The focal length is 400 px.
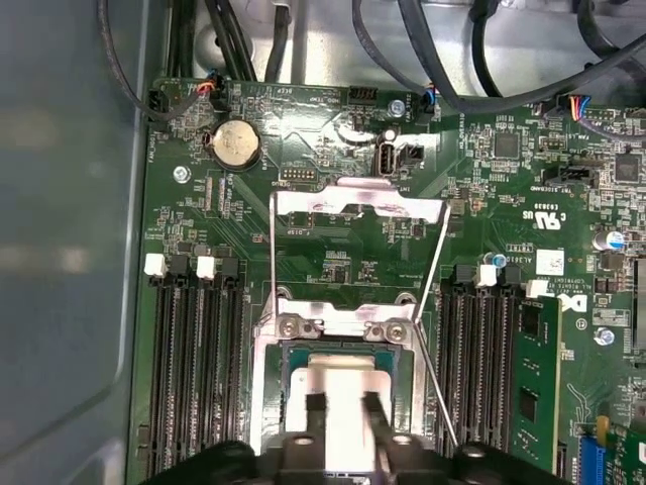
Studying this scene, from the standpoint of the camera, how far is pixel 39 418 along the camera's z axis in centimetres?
11.8

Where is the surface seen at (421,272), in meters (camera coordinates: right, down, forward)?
(0.045, 0.012, 0.180)

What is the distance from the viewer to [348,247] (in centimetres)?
17.9

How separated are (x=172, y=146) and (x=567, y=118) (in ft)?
0.60

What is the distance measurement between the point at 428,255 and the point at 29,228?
5.79 inches

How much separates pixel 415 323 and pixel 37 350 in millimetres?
138

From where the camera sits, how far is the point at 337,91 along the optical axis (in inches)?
7.13

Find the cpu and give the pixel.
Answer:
(342,377)

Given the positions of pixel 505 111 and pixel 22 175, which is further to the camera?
pixel 505 111

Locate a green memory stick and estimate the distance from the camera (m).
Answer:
(530, 375), 0.162 m

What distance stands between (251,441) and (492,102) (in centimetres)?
18.0

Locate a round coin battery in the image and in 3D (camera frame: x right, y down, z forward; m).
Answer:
[234,144], at (-0.037, -0.044, 0.173)

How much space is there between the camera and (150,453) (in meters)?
0.17

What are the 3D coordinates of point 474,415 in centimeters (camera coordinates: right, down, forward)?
(6.8, 7.4, 17.5)

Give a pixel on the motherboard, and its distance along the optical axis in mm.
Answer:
[333, 263], 178 mm

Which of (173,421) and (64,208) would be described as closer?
(64,208)

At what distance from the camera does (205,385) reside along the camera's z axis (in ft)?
0.57

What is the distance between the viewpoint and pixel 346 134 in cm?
18.1

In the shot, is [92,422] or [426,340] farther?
[426,340]

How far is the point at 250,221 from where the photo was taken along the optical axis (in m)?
0.18

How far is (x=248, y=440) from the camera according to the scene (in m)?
0.17
